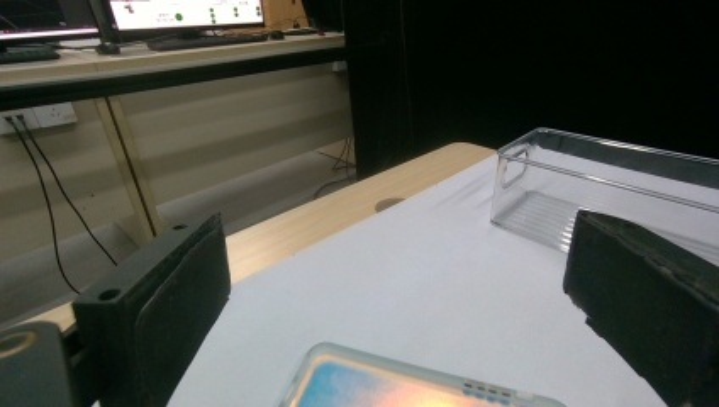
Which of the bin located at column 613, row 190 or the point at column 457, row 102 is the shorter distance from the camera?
That's the bin located at column 613, row 190.

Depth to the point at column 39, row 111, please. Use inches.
Looks like 38.8 in.

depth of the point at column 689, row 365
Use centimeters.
Depth: 6.4 cm.

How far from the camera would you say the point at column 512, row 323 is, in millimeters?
Maybe 248 mm.

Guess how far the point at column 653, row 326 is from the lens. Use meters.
It's about 0.071 m away.

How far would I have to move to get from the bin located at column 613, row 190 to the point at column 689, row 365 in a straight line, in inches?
9.6 in

